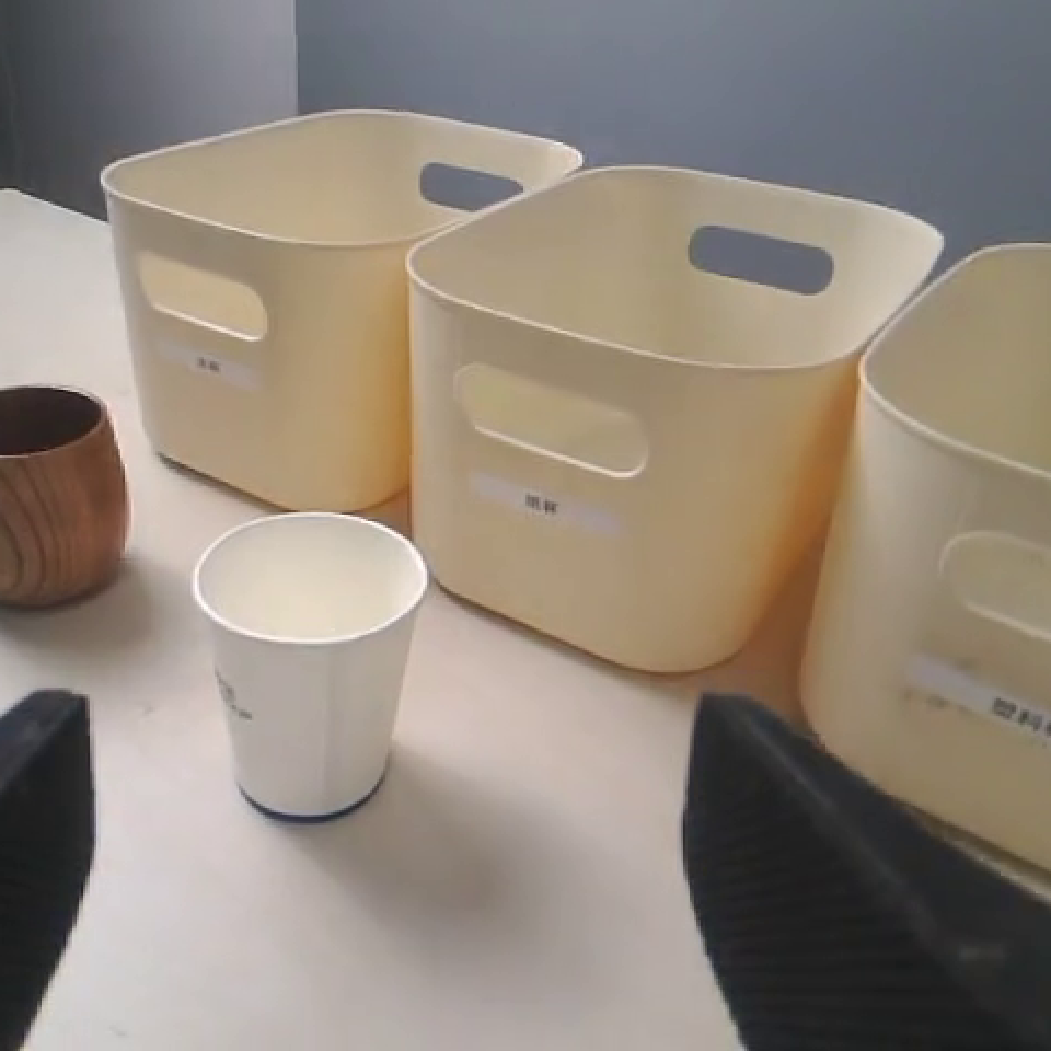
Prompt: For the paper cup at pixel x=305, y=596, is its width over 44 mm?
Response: Yes

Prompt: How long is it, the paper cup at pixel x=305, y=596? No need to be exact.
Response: 101 mm

